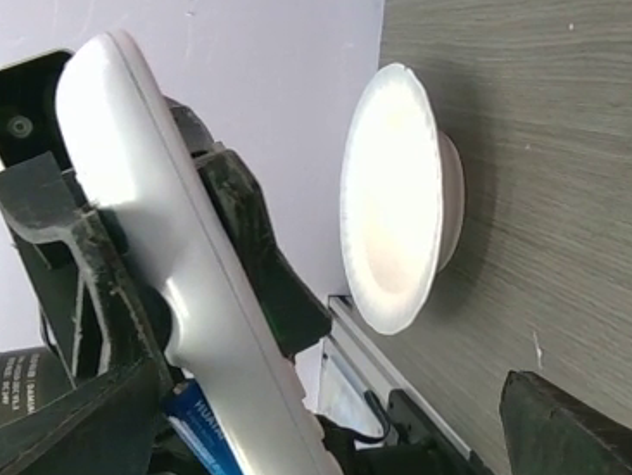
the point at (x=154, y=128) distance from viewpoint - 0.13 m
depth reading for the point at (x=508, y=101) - 0.44 m
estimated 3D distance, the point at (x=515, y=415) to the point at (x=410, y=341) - 0.44 m
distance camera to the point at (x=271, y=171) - 0.71 m
